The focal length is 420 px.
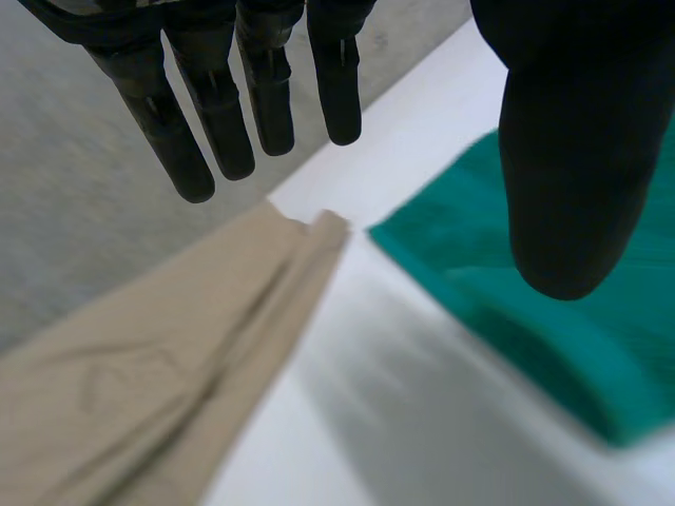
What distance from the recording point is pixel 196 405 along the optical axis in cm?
31.1

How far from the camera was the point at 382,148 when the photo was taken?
53.1 centimetres

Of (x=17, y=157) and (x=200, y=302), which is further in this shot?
(x=17, y=157)

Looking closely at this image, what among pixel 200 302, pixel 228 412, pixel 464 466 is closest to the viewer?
pixel 464 466

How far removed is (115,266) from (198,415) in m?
0.405

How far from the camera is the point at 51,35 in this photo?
1.689 feet

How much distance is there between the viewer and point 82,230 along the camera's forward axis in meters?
0.590

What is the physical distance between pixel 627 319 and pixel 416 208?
202 mm

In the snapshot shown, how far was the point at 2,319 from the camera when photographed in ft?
1.899

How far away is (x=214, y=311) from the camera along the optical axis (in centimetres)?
36.4

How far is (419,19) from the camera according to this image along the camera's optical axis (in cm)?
71.3

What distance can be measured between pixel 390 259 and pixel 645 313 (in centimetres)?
18.1

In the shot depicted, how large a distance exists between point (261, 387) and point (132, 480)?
0.334ft

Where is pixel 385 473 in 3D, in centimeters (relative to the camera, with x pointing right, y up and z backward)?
(2.4, -11.3, -21.3)

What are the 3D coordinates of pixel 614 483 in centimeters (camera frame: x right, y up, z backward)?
(10.5, -8.7, -15.7)

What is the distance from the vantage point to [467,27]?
2.352ft

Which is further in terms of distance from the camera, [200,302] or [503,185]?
[200,302]
